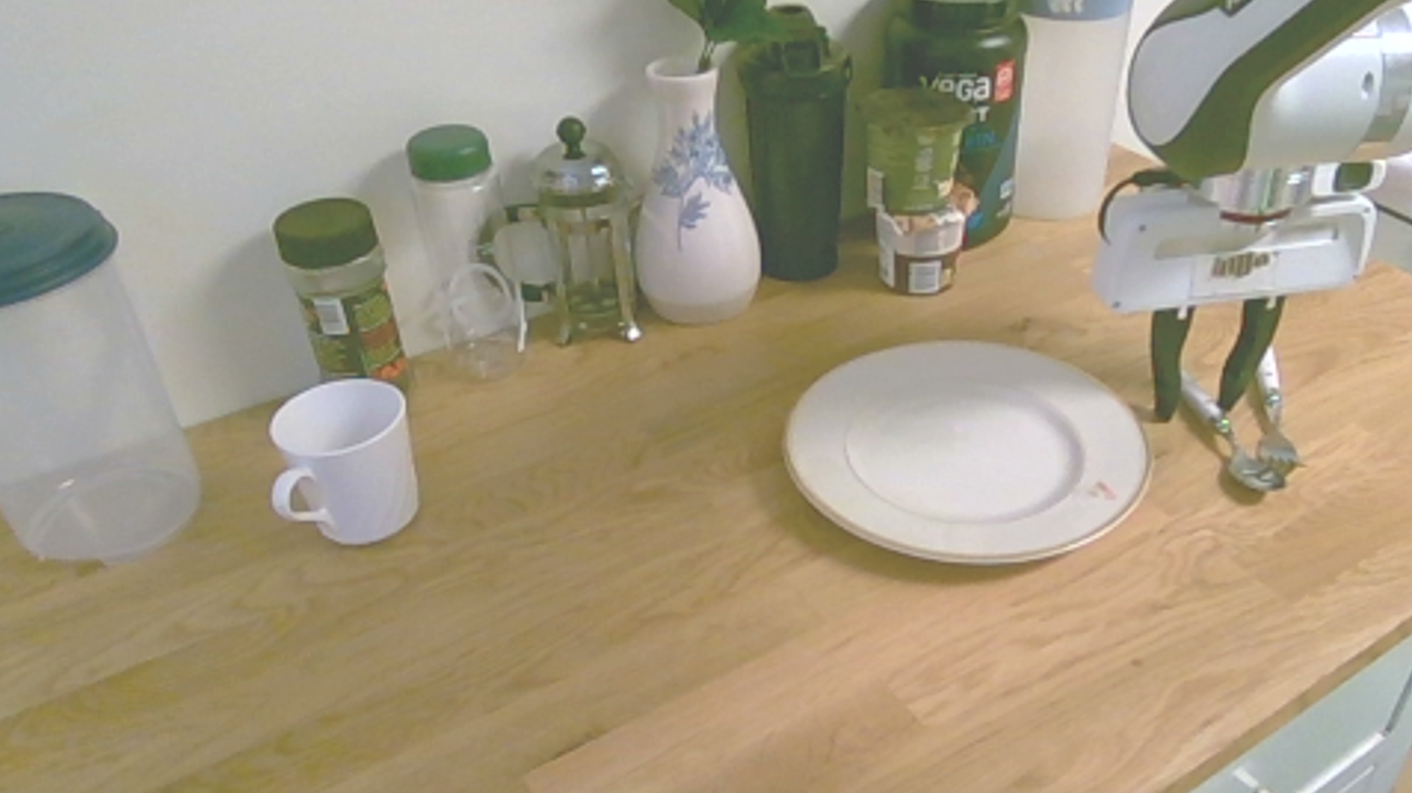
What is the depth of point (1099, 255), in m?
0.80
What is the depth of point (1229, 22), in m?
0.58
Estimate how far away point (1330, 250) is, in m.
0.81
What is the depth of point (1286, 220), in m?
0.79
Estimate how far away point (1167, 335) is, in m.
0.83
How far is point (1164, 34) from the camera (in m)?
0.63
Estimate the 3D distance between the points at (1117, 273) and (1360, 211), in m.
0.17
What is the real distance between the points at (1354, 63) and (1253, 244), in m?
0.20
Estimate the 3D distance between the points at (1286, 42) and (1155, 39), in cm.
9.6
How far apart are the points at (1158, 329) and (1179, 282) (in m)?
0.05
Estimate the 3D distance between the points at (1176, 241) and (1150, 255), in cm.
2.1
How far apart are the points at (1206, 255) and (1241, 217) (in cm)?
3.4
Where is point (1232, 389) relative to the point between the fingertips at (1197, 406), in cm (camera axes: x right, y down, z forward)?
2.6, -1.3, -0.4
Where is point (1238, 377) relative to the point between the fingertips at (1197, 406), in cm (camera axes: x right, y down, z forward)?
2.6, -2.2, -1.4
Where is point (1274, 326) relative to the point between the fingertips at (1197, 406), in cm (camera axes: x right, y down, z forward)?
4.2, -5.7, -3.9
